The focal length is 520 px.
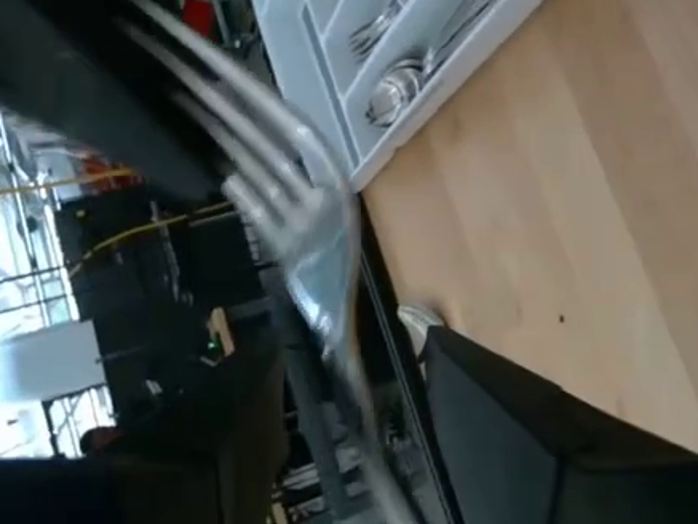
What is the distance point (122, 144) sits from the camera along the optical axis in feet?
0.33

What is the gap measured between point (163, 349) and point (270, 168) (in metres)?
3.09

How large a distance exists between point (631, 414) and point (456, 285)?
170 millimetres

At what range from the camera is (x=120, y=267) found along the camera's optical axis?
297.1cm

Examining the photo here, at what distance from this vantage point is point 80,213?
296.7 cm

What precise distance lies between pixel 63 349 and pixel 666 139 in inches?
140.87

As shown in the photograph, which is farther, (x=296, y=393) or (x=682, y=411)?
(x=296, y=393)

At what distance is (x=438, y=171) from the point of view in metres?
0.42

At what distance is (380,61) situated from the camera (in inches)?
15.18

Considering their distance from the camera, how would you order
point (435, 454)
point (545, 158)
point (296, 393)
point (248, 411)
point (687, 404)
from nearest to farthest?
point (248, 411) → point (687, 404) → point (545, 158) → point (435, 454) → point (296, 393)

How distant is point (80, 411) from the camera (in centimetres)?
317.3

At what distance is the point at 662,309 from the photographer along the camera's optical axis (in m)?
0.27

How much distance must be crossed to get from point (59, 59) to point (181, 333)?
3075 mm

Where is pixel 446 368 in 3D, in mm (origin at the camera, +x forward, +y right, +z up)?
(93, 17, -19)

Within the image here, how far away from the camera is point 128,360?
9.570ft

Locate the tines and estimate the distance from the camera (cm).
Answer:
[254, 147], 10.2 cm

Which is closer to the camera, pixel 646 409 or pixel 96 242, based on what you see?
pixel 646 409

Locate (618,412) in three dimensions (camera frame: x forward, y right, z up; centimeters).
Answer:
(31.6, 16.0, -9.0)
